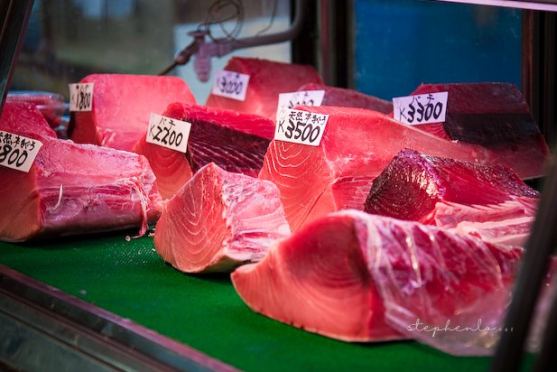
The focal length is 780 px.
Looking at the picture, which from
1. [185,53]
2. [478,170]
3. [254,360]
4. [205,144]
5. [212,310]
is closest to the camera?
[254,360]

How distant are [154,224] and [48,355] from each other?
1.39m

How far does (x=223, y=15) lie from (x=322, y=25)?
2.84 ft

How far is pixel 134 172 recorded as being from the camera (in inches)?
136

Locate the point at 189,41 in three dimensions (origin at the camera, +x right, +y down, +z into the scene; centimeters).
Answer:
(-74, -119, 648)

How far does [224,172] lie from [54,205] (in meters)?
0.88

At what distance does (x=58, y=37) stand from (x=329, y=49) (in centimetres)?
211

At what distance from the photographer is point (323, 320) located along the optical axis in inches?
78.8

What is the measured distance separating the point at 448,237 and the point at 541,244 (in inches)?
31.3

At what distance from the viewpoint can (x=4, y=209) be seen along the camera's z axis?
3293 mm

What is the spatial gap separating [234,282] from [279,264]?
0.19m

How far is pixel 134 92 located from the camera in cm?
450

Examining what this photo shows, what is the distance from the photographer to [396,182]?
2.69 m

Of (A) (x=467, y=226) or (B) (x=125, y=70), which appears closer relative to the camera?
(A) (x=467, y=226)

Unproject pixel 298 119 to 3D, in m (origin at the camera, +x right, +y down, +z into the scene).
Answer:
(0.08, -0.27, 3.19)

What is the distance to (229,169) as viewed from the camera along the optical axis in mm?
3565

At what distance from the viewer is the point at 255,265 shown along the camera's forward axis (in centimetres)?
225

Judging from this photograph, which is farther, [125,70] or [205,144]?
[125,70]

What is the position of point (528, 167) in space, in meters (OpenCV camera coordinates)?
(1.24, -0.09, 3.87)

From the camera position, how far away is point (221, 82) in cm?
517

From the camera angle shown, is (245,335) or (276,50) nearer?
(245,335)

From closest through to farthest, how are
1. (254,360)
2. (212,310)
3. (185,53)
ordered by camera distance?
(254,360) < (212,310) < (185,53)

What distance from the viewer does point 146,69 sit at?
6.26 meters
